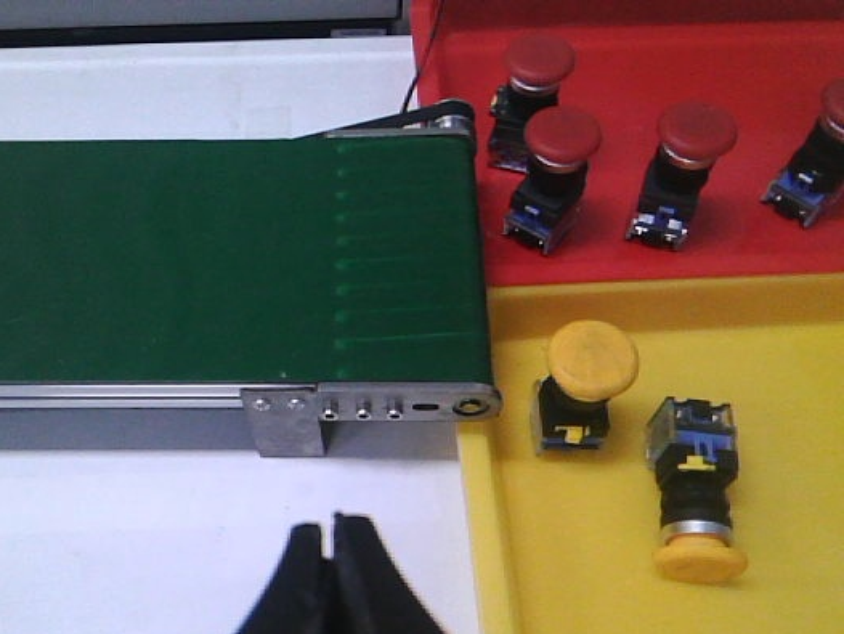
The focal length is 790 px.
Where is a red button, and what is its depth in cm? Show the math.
Pixel: (564, 135)
Edges: (525, 135), (600, 135)
Span in pixels = 600 - 525 = 75 px
Physical span ≈ 3.7 cm
Distance from the camera = focal length × physical span / span in pixels = 790 × 3.7 / 75 = 39.0 cm
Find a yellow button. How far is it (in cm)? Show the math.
Pixel: (592, 357)
Edges: (547, 360), (637, 360)
Span in pixels = 637 - 547 = 90 px
Physical span ≈ 3.6 cm
Distance from the camera = focal length × physical span / span in pixels = 790 × 3.6 / 90 = 31.6 cm
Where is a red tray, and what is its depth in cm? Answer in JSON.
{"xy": [767, 68], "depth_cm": 52.5}
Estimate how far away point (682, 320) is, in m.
0.421
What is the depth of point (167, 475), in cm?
40.6
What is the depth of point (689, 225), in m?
0.430
